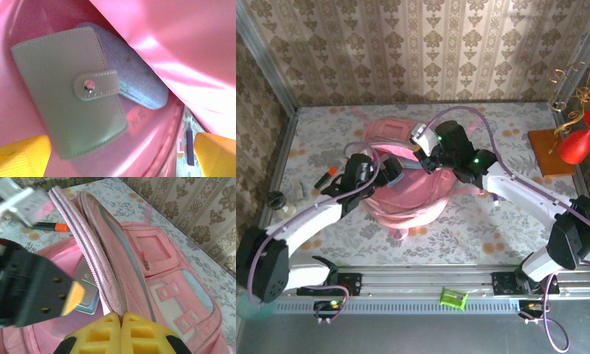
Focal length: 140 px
### How far do I shift left or right to line up with the pale green wallet at 70,92? Reply in plain English.
I'd say 4.2 centimetres to the left.

### The pale green wallet at 70,92 — depth? Reply in plain English.
The camera is 11.7 centimetres from the pale green wallet at 70,92.

### Camera frame question: should the TCP go up or down to point at the pale green wallet at 70,92? Reply in plain English.
Needs to go up.

